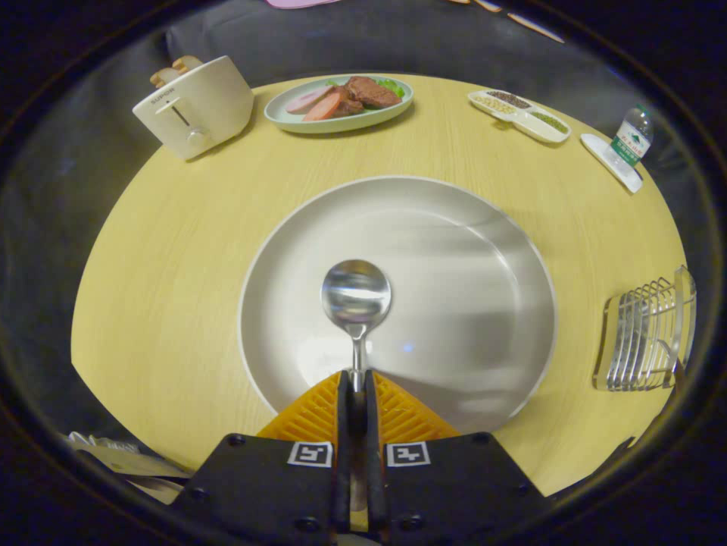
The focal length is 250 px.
the surface at (x=384, y=138) range from camera	0.243 meters
farther of the surface at (x=519, y=243) and the surface at (x=508, y=206)	The surface at (x=508, y=206)
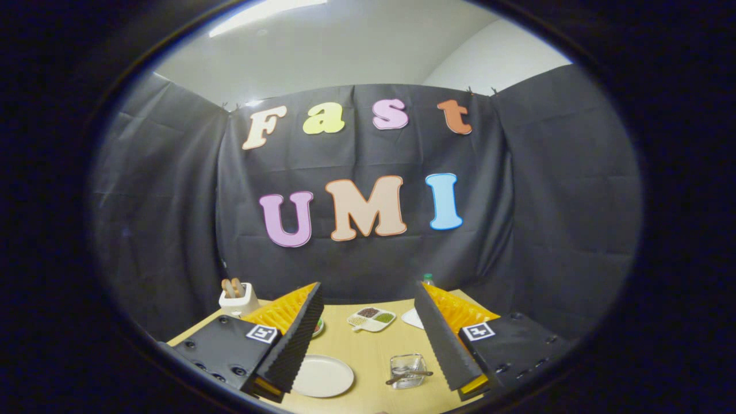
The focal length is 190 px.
the surface at (x=225, y=291) range from camera	0.481 meters
